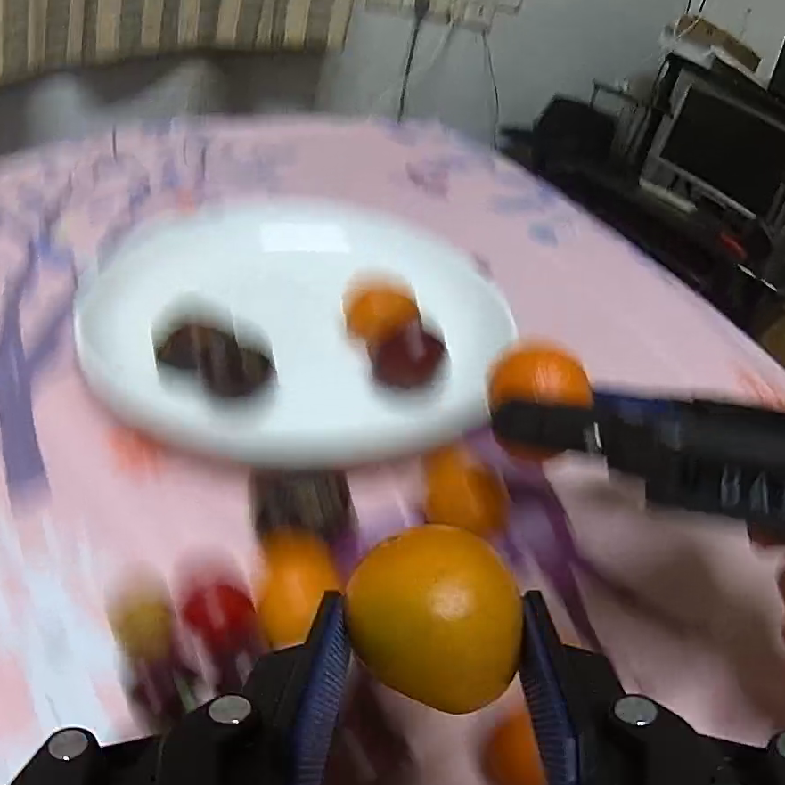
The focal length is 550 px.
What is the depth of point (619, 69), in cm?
120.1
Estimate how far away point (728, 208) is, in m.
1.21
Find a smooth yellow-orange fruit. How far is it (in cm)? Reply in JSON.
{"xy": [437, 617], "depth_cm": 10.8}
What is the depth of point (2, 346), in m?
0.25
